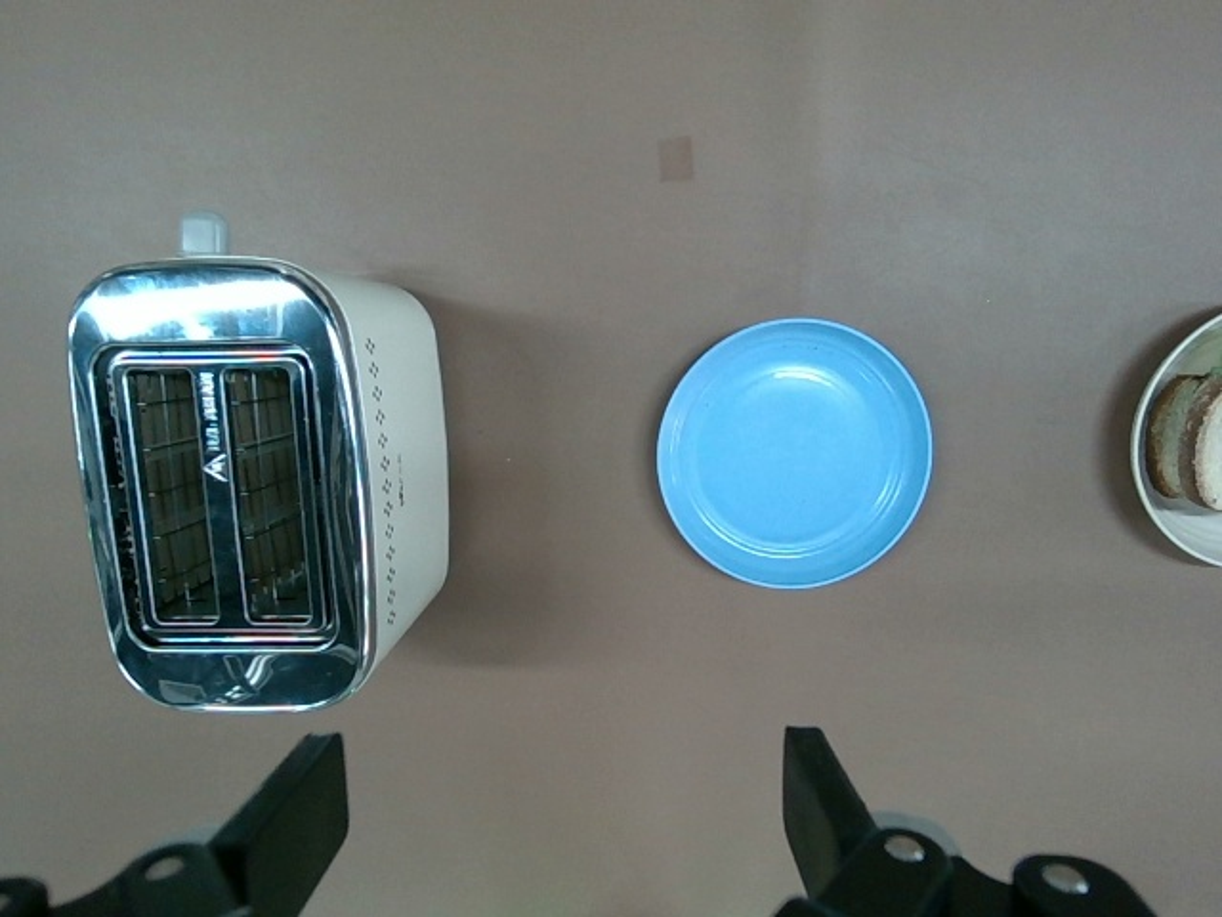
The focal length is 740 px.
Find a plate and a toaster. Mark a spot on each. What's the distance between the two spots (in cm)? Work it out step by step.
Plate: at (795, 440), depth: about 54.9 cm
Toaster: at (256, 396), depth: about 39.8 cm
Offset across the image: about 32.7 cm
Depth offset = 54.9 - 39.8 = 15.1 cm
Distance = sqrt(offset across the image^2 + depth offset^2) = sqrt(32.7^2 + 15.1^2) = 36.0 cm
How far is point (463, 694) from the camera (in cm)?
60.1
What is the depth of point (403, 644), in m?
0.59
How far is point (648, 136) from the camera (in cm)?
52.3
